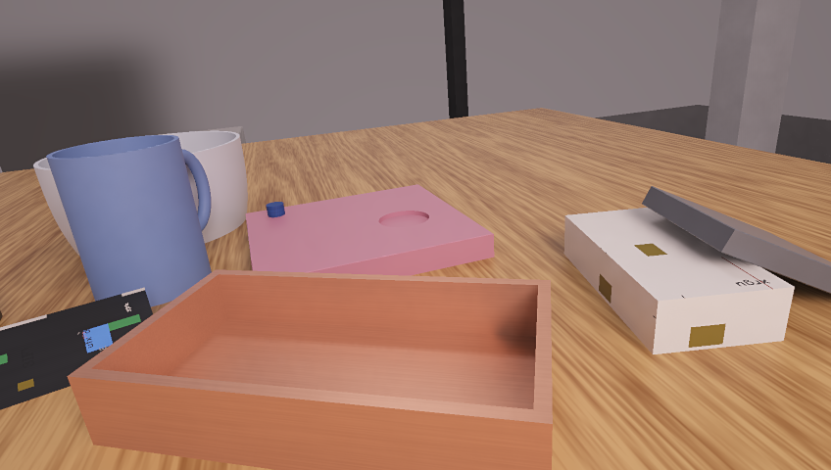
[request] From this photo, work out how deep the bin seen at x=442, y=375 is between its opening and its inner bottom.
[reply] 3.0 cm.
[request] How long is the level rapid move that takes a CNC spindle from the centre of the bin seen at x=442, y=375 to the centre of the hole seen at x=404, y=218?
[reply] 19.4 cm.
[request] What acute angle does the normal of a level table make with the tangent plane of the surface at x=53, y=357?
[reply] 65 deg.
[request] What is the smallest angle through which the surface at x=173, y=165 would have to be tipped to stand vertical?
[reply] 0 deg.
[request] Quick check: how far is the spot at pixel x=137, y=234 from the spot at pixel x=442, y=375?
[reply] 22.2 cm.
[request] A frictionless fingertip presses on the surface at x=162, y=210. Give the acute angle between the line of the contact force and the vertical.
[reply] 90 deg.
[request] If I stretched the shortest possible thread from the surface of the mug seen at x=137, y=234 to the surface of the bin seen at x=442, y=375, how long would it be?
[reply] 6.2 cm.
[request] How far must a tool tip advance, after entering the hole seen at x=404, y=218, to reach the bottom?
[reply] 0.4 cm.
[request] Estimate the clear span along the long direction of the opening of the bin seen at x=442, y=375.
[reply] 18.1 cm.
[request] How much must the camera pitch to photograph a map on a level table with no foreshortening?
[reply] 69 deg.
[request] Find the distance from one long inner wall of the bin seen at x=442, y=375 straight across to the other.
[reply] 9.2 cm.
